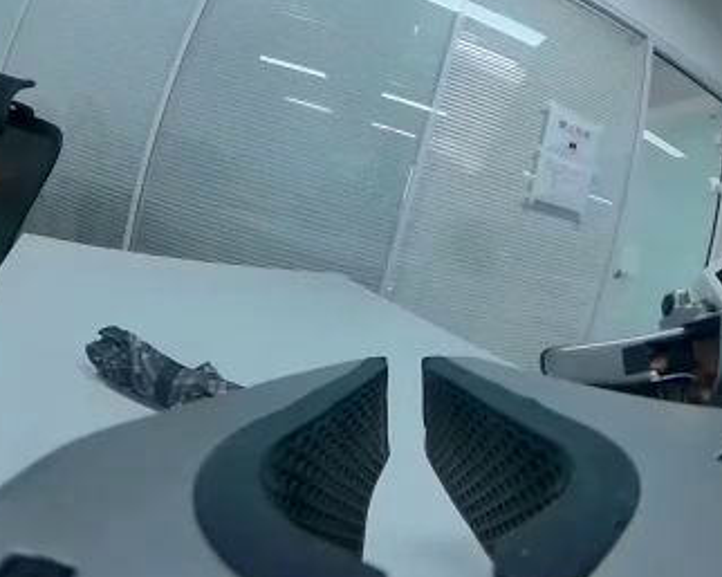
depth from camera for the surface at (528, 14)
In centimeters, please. 109.0 cm
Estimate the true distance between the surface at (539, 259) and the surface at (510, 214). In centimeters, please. 25.6 cm
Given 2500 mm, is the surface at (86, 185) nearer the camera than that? Yes
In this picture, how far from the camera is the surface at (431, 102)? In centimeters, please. 119.8 cm
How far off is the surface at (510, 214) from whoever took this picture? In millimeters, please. 1334 mm
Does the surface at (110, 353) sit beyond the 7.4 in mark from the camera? Yes
